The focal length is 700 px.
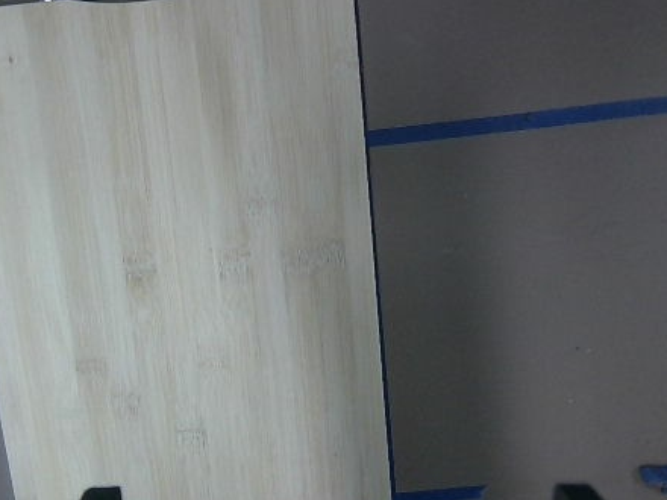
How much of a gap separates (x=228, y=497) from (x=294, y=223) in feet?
0.60

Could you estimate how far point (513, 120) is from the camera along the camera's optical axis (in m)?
0.42

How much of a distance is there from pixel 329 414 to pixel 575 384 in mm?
157

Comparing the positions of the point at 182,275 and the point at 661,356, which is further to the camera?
the point at 661,356

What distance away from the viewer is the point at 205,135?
0.40 meters

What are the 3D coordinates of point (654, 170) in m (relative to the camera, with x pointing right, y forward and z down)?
(0.189, 0.431, -0.047)

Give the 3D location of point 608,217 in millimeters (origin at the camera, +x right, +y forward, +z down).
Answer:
(165, 436, -20)

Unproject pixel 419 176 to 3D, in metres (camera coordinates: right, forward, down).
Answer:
(0.051, 0.424, -0.044)

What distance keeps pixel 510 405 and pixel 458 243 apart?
112mm

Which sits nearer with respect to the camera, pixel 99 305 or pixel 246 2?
pixel 246 2

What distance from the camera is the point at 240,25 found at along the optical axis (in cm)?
39.3

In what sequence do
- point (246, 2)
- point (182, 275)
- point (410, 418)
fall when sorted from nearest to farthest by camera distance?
point (246, 2) → point (182, 275) → point (410, 418)

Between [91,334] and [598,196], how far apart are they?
31.7cm

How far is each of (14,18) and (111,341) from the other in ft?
0.64

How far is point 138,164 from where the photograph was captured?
402 mm

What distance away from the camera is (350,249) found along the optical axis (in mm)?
422

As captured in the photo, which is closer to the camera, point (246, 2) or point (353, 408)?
point (246, 2)

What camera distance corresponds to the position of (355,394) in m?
0.44

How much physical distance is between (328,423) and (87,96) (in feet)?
0.81

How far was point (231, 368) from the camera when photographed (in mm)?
431

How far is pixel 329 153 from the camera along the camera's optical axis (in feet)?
1.34

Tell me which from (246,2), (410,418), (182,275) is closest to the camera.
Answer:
(246,2)

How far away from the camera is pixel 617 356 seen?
455 millimetres
